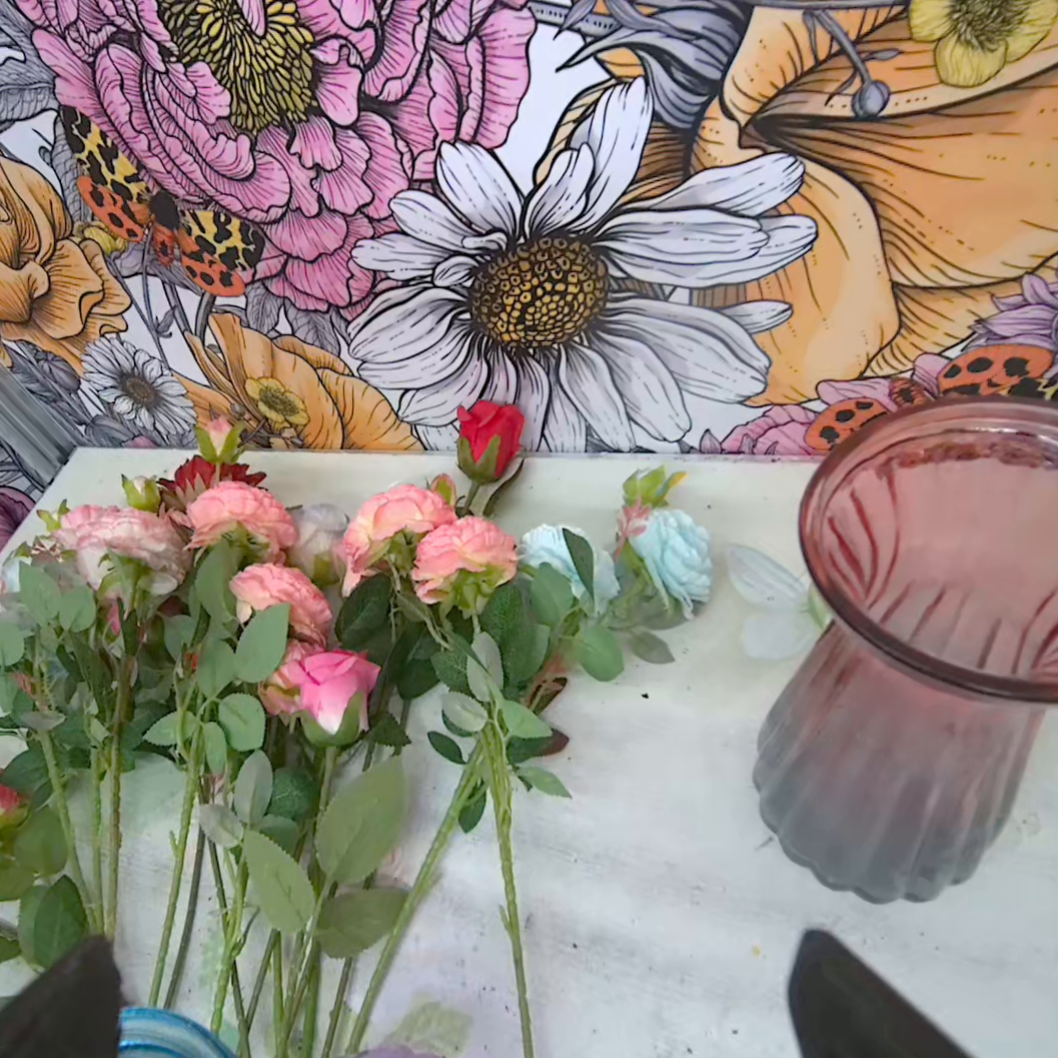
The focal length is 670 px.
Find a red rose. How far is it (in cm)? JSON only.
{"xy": [490, 422], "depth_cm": 53.6}
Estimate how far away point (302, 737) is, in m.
0.421
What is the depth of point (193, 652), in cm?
46.1
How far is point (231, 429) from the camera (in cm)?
52.8
